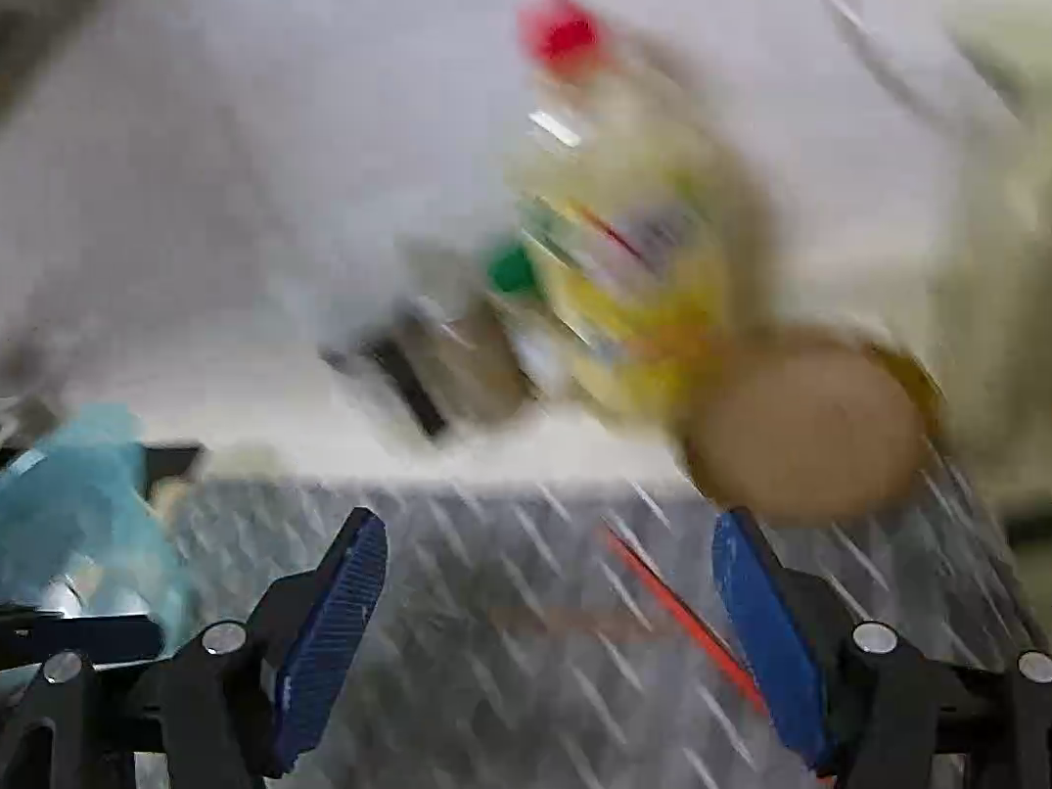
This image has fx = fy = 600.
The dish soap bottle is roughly 96 mm across.
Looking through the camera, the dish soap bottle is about 267 mm away.
